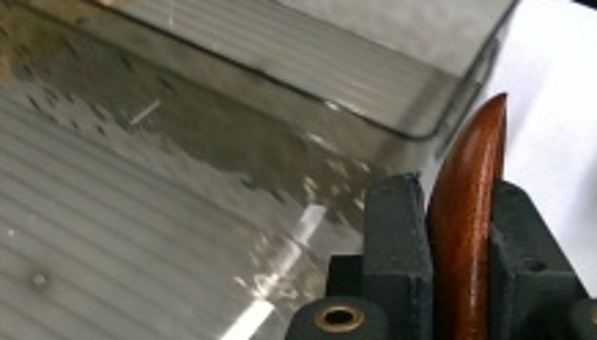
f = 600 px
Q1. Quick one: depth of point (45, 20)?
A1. 0.289 metres

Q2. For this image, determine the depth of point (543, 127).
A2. 0.351 metres

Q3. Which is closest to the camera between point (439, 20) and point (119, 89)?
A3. point (119, 89)

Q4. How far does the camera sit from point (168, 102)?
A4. 0.285 metres

